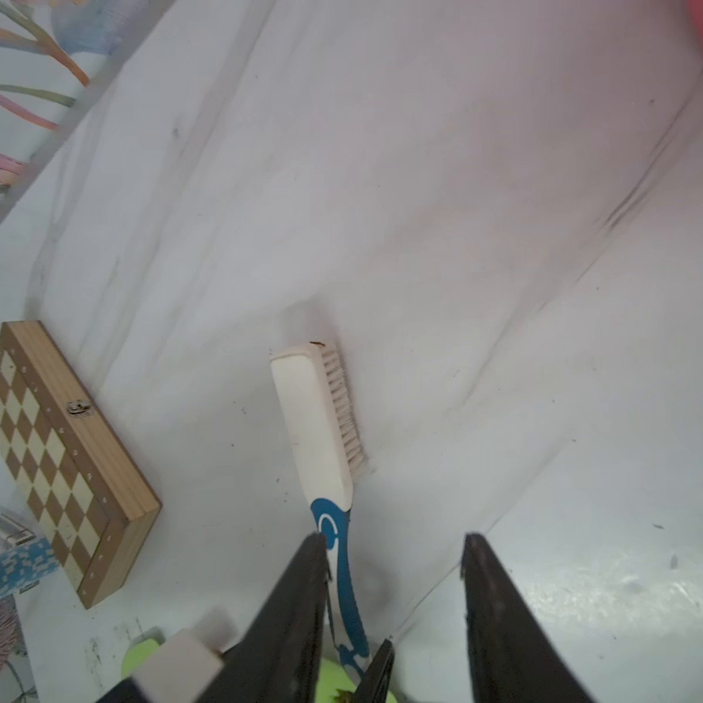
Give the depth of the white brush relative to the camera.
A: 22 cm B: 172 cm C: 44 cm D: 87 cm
A
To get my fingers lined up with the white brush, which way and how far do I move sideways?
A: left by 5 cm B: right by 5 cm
A
